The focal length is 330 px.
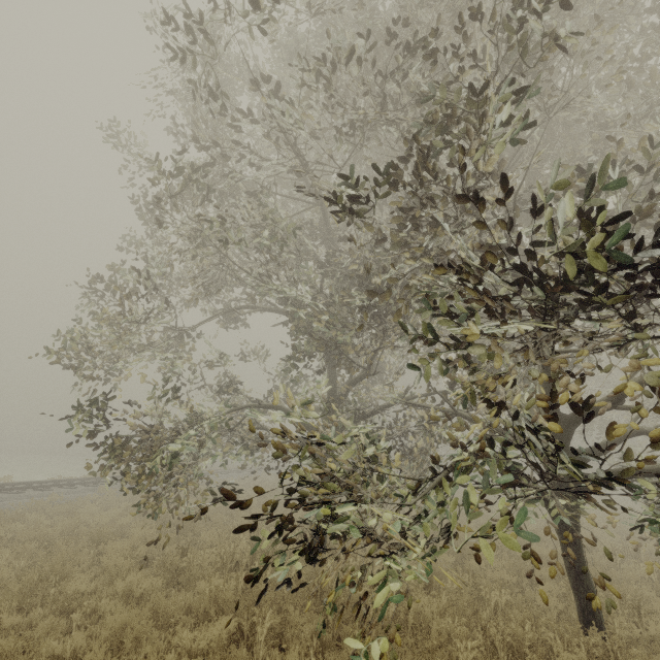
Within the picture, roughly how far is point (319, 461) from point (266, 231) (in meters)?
4.57

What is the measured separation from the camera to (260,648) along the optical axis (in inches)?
195

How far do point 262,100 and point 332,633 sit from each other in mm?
8848

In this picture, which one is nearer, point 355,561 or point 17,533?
point 355,561

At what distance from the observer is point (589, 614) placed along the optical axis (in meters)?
5.34

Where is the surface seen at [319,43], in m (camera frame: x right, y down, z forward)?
(-0.29, -7.77, 8.96)

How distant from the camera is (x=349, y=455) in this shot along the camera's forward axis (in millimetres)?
3678

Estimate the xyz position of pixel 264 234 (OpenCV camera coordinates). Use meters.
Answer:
(-1.30, -1.90, 6.57)

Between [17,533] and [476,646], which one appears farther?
[17,533]

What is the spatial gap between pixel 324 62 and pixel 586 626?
9733mm

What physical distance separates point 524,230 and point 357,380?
5949 mm

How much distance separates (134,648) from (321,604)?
10.1ft

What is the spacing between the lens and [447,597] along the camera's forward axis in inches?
247

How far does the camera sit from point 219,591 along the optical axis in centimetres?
587

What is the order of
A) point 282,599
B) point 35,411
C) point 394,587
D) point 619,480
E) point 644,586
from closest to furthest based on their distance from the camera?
point 394,587, point 619,480, point 282,599, point 644,586, point 35,411

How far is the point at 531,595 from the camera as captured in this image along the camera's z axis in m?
7.21

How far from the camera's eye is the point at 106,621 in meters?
5.13

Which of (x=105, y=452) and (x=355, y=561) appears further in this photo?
(x=355, y=561)

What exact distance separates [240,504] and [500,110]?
400cm

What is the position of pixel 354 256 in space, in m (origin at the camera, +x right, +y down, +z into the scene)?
(0.45, -1.38, 6.18)

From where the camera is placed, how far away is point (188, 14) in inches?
191

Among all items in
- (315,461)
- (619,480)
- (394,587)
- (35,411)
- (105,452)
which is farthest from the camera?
(35,411)

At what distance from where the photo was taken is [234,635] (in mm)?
4949
